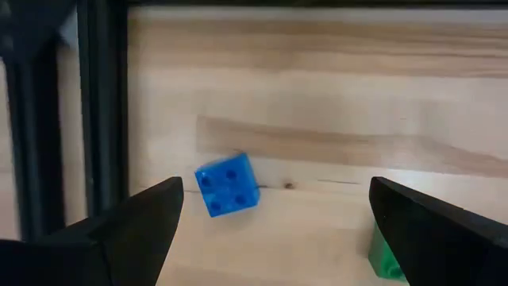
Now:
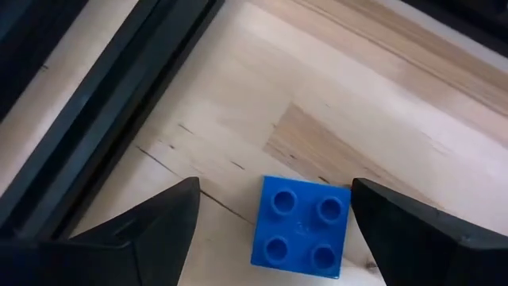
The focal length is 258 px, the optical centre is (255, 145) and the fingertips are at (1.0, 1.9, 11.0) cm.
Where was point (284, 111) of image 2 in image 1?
[196, 123]
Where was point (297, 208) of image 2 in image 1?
[214, 182]
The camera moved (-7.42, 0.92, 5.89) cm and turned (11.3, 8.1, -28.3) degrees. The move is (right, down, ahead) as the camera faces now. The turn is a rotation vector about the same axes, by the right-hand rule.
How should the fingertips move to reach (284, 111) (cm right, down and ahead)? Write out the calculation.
Same point in image 1: (196, 123)
Lens distortion: small
Corrected for the turn = (196, 123) rotated by (-11.3, -8.1, 28.3) degrees = (164, 137)
Shift in x = 164 - 284 = -120 px
Pixels from centre = 164 - 255 = -91 px
Depth = (focal length * move right - pixels from centre * move ahead) / shift = (258 * (-7.42) - (-91) * 5.89) / (-120) = (-1914.36 - (-535.99)) / (-120) = -1378.37 / (-120) = 11.5 cm
Right of the camera = (x - centre x) * depth / focal length = (284 - 255) * 11.5 / 258 = 1.3 cm
Down from the camera = (y - centre y) * depth / focal length = (111 - 145) * 11.5 / 258 = -1.5 cm
Offset = (right, down, depth) - fingertips = (1.3, -1.5, 11.5) - (1.0, 1.9, 11.0) = (0.3, -3.4, 0.5) cm
Would the fingertips close on that exact spot? no
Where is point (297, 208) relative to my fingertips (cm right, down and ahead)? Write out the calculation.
Same point in image 1: (214, 182)
Lens distortion: small
Corrected for the turn = (214, 182) rotated by (-11.3, -8.1, 28.3) degrees = (148, 201)
Shift in x = 148 - 297 = -149 px
Pixels from centre = 148 - 255 = -107 px
Depth = (focal length * move right - pixels from centre * move ahead) / shift = (258 * (-7.42) - (-107) * 5.89) / (-149) = (-1914.36 - (-630.23)) / (-149) = -1284.13 / (-149) = 8.6 cm
Right of the camera = (x - centre x) * depth / focal length = (297 - 255) * 8.6 / 258 = 1.4 cm
Down from the camera = (y - centre y) * depth / focal length = (208 - 145) * 8.6 / 258 = 2.1 cm
Offset = (right, down, depth) - fingertips = (1.4, 2.1, 8.6) - (1.0, 1.9, 11.0) = (0.4, 0.2, -2.4) cm
Would the fingertips close on that exact spot? yes
